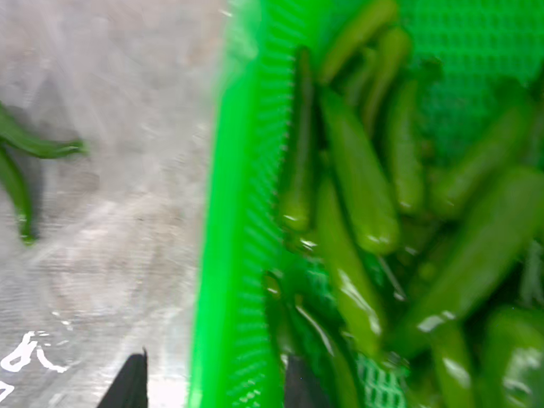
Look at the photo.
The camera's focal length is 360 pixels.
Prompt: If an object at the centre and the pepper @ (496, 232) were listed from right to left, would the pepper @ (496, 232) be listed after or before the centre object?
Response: Before

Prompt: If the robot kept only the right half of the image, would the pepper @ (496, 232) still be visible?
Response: Yes

